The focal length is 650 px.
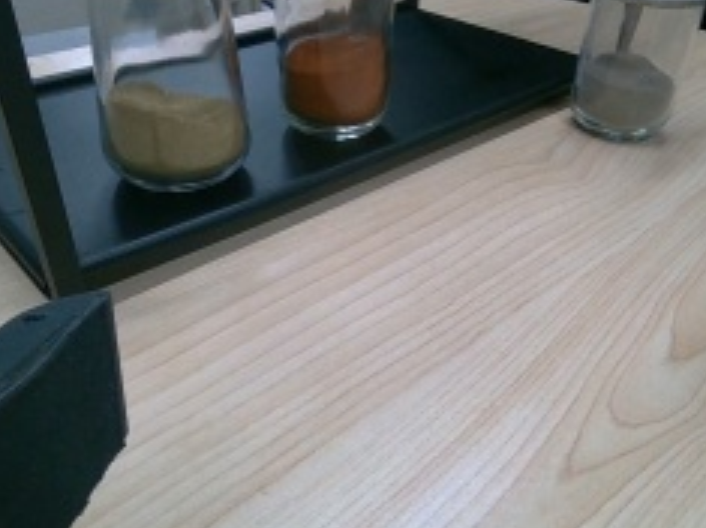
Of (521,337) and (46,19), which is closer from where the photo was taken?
(521,337)

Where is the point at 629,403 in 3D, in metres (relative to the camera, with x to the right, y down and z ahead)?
(0.091, 0.046, 0.213)

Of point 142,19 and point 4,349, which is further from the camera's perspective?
point 142,19

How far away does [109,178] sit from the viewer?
0.31m

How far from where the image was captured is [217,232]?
27.8 centimetres

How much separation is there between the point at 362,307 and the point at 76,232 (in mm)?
122

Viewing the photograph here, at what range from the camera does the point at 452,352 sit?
23.1 cm

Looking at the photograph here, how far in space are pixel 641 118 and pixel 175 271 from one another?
27.2 centimetres

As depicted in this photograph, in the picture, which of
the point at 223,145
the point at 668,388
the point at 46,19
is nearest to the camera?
the point at 668,388

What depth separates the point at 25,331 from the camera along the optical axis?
77mm

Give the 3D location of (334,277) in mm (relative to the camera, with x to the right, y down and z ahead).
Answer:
(-7, 6, 264)

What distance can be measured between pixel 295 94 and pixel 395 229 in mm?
98

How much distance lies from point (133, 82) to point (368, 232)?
0.379 feet

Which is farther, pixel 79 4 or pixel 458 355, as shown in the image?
pixel 79 4

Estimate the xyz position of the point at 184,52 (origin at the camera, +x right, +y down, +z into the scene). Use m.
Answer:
(-0.067, -0.084, 0.260)

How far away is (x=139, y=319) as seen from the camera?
24.0 centimetres

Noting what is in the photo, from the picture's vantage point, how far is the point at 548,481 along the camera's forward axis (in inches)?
7.36

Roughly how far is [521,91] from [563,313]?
0.644 ft

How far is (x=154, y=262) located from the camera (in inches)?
10.40

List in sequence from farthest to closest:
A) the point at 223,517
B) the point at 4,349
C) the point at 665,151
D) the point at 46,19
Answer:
the point at 46,19 → the point at 665,151 → the point at 223,517 → the point at 4,349

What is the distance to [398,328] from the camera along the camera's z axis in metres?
0.24

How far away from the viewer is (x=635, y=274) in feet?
0.90

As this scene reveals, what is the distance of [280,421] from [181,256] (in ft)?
0.33
